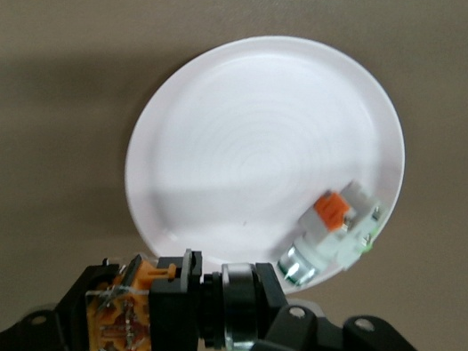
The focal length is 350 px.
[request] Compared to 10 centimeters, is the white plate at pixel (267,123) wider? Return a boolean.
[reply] true
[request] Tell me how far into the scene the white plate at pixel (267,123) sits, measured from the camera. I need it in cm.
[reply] 23.2
